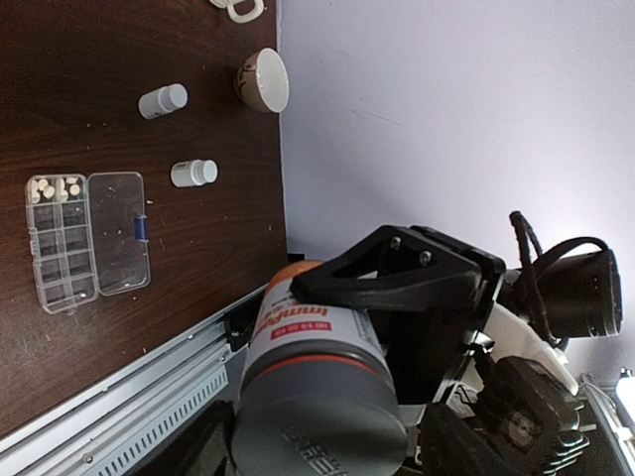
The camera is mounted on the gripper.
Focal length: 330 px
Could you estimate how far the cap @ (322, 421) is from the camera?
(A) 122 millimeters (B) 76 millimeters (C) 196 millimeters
B
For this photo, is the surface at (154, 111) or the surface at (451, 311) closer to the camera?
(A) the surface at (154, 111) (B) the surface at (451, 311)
B
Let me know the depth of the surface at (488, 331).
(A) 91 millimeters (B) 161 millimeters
B
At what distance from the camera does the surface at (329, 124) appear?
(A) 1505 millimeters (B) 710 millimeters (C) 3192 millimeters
B
